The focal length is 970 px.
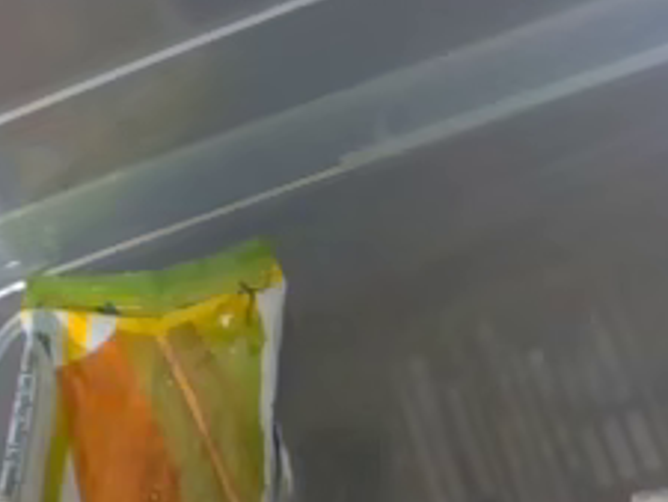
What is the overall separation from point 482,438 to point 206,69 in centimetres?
9.3

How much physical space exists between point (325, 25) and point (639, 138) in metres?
0.065

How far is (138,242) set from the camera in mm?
198

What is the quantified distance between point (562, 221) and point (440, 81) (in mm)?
36

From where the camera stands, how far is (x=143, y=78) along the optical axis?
207mm

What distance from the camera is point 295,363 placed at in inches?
7.54

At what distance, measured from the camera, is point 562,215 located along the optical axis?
0.654ft

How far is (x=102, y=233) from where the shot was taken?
198mm

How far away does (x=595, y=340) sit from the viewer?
7.60 inches

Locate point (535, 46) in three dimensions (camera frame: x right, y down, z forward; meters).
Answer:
(0.037, -0.039, 0.208)

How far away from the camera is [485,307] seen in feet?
0.639

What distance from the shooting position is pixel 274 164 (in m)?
0.202

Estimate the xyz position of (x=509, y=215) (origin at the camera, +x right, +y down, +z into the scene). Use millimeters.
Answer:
(32, -6, 199)

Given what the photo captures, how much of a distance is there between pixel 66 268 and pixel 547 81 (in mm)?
102

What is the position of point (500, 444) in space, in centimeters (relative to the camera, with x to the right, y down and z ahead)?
(3.0, 3.6, 18.8)

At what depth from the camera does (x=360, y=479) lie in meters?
0.186

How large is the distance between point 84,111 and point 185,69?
0.023m
